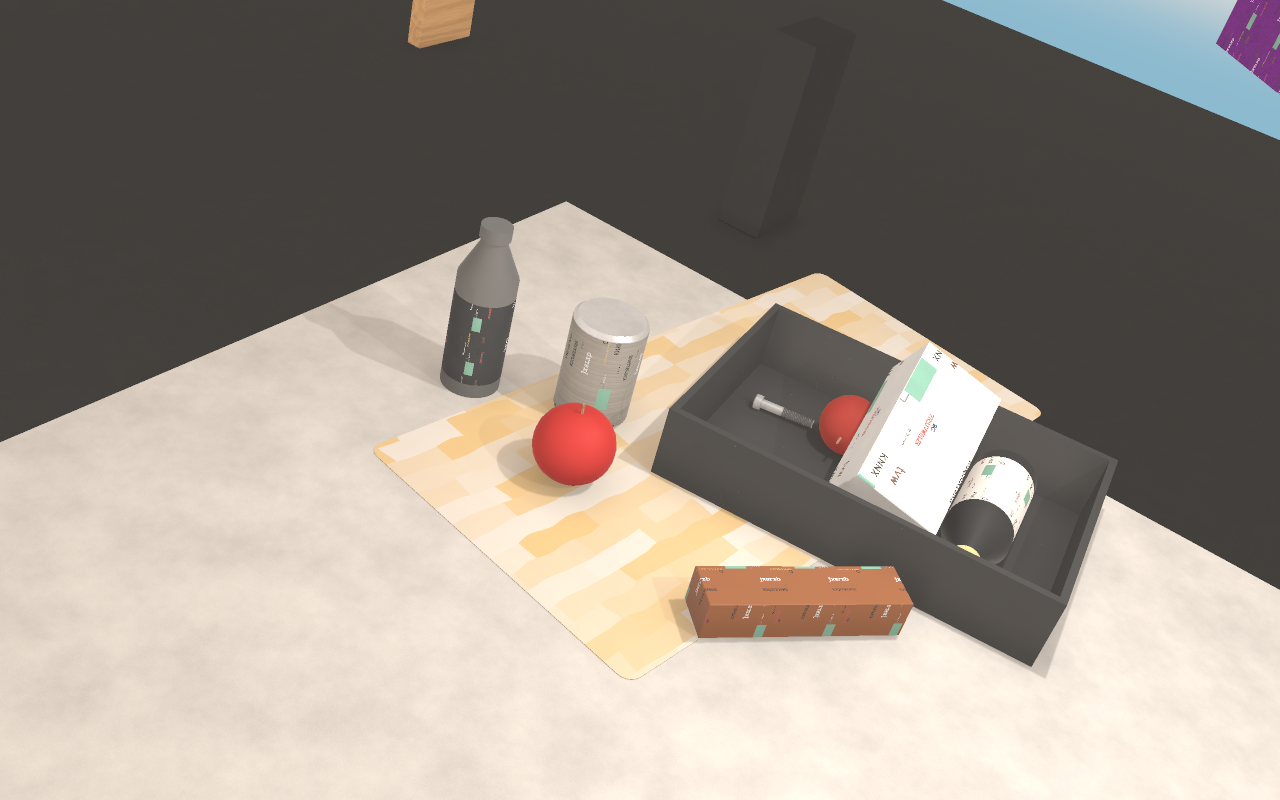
Input: Seen from the camera, which is farther off, the can at [603, 357] or the surface at [831, 379]? Reply in plain English.
Output: Farther: the surface at [831, 379]
Input: How far off is the box at [918, 438] from whoever took this picture? Reply in plain English.
Output: Maybe 116.4 centimetres.
Input: Checking: how far is the bottle at [991, 505] from my camera right now? Reply in plain English.
Output: The depth is 117.3 centimetres.
Input: How far would I have to move to get from the surface at [592, 394] to the bolt at [780, 411] in a straight line? Reply in plain English.
Output: It's about 21.7 centimetres.
Input: Please report the distance between the lens and the surface at [786, 613]. Reply in plain English.
Output: Roughly 105.1 centimetres.
